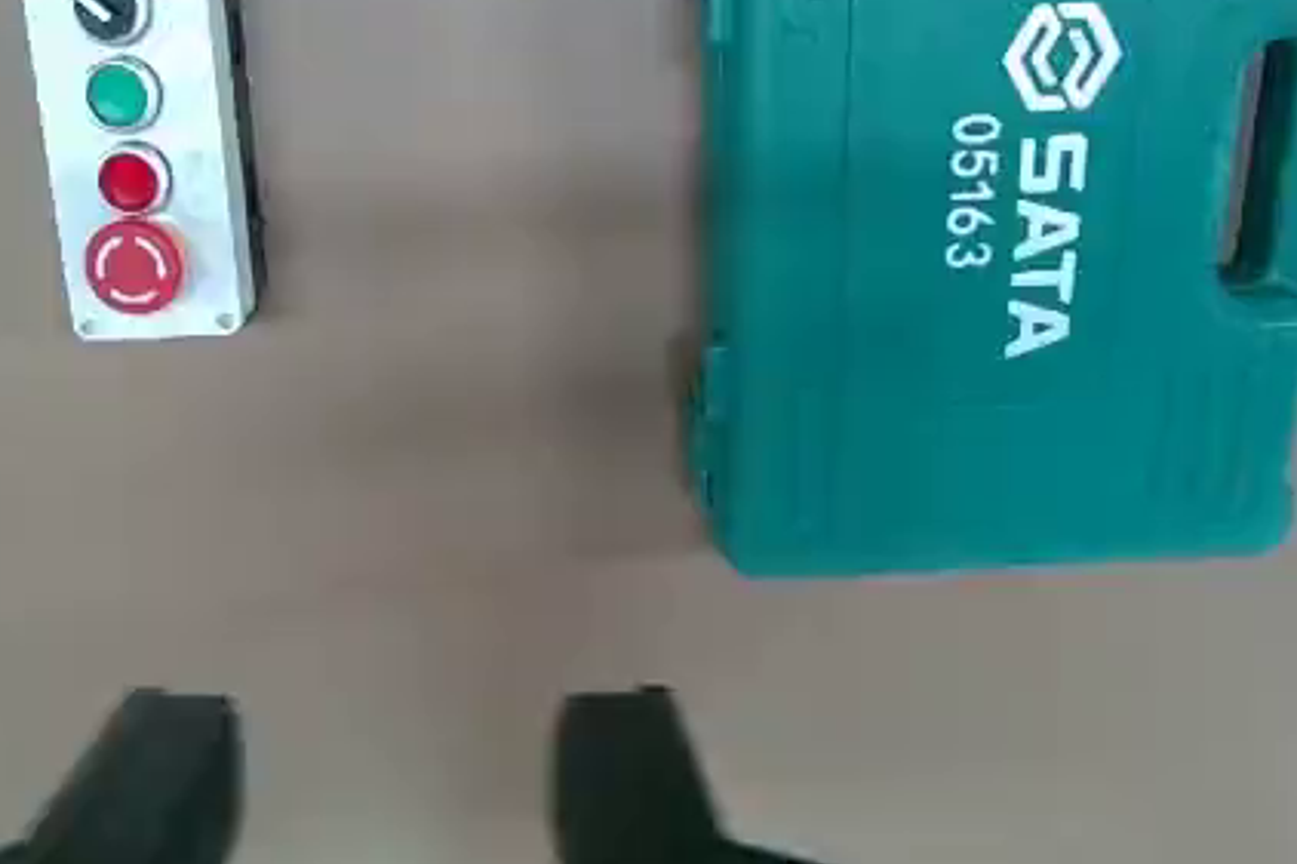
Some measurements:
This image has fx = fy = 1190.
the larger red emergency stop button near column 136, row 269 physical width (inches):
1.5
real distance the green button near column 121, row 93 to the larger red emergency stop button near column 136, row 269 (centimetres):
6.8
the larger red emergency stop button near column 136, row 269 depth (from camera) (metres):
0.474
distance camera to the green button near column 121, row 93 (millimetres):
458
